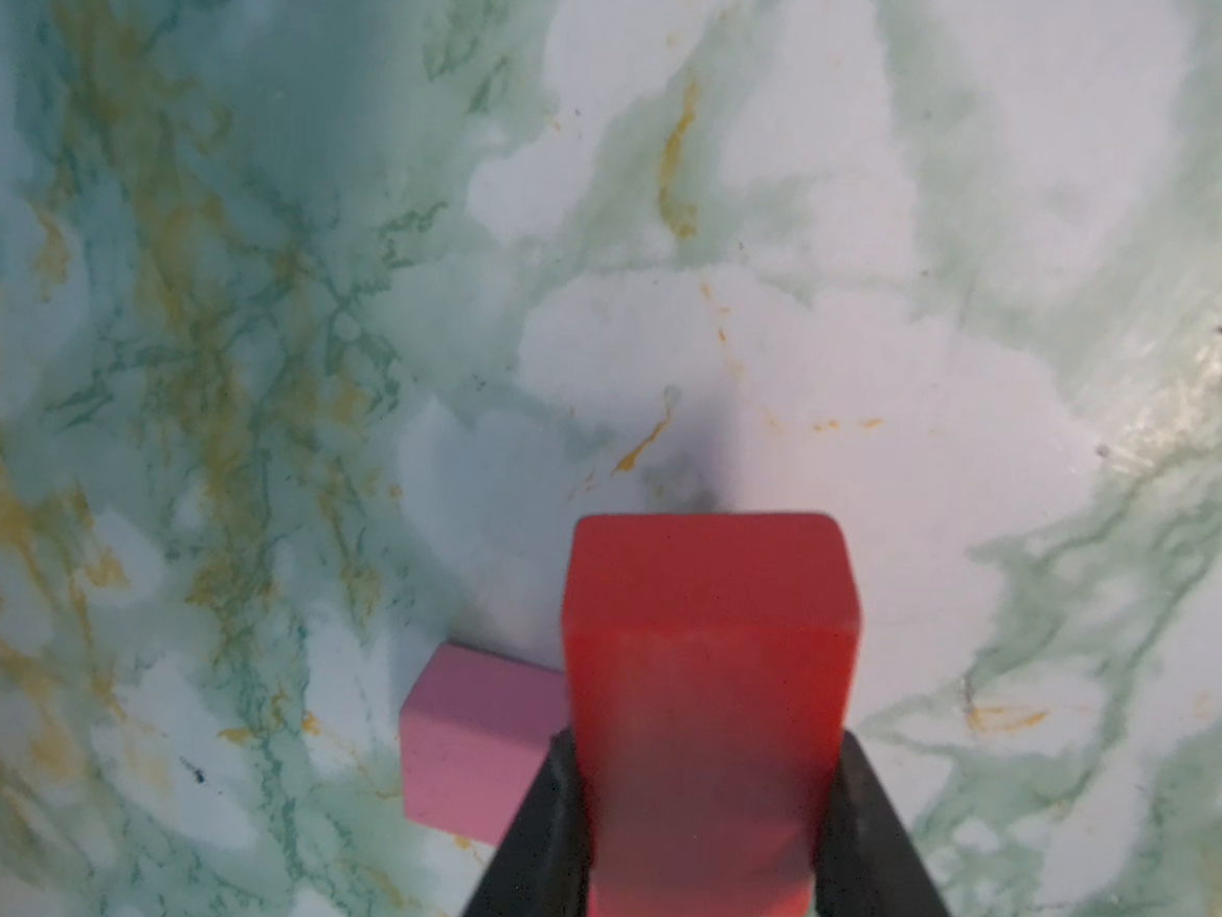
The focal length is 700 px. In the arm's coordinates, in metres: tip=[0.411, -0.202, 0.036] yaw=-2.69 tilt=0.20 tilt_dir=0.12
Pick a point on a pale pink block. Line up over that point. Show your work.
Pale pink block: pixel (489, 706)
Going straight down, the gripper lands at: (694, 767)
Offset right in the picture ≈ -0.037 m
Offset up in the picture ≈ -0.010 m, after correcting for the viewing angle (in raw pixels, the point is above the landing spot)
Picture right, in the arm's axes = (cos(yaw), sin(yaw)) = (cos(-2.69), sin(-2.69)) = (-0.900, -0.436)
Picture up, in the arm's axes = (-sin(yaw), cos(yaw)) = (0.436, -0.900)
Move = offset right * picture right + offset up * picture up = -0.037 * (-0.900, -0.436) + (-0.010) * (0.436, -0.900) = (0.029, 0.025) m
Target = tip + move = (0.411, -0.202) + (0.029, 0.025) = (0.440, -0.177) m
Distance to move = sqrt(0.029^2 + 0.025^2) = 0.038 m
Lined up to begin with (within 0.02 m)? 0.038 >= 0.02, so no
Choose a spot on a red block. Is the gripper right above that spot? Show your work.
Red block: pixel (711, 619)
Going straight down, the gripper lands at: (694, 767)
Offset right in the picture ≈ 0.005 m
Offset up in the picture ≈ 0.034 m
Picture right, in the arm's axes = (cos(yaw), sin(yaw)) = (cos(-2.69), sin(-2.69)) = (-0.900, -0.436)
Picture up, in the arm's axes = (-sin(yaw), cos(yaw)) = (0.436, -0.900)
Move = offset right * picture right + offset up * picture up = 0.005 * (-0.900, -0.436) + 0.034 * (0.436, -0.900) = (0.010, -0.033) m
Target = tip + move = (0.411, -0.202) + (0.010, -0.033) = (0.421, -0.235) m
Distance to move = sqrt(0.010^2 + (-0.033)^2) = 0.034 m
Lined up (within 0.02 m)? 0.034 >= 0.02, so no
